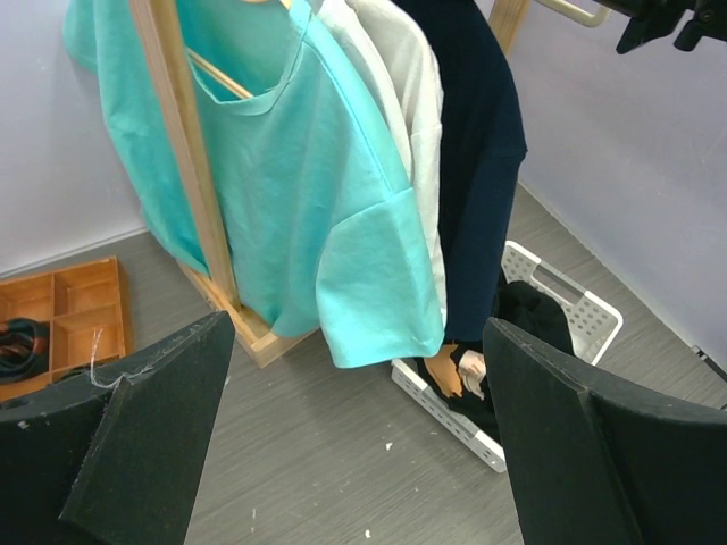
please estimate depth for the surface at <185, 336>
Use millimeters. 118 millimeters
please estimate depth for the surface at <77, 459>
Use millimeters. 69 millimeters
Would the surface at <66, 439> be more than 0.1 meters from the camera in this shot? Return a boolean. false
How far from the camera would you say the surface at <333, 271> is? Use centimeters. 35.5 centimeters
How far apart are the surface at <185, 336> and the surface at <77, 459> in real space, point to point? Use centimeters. 5.1 centimeters
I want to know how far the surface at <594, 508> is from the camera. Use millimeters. 79 millimeters
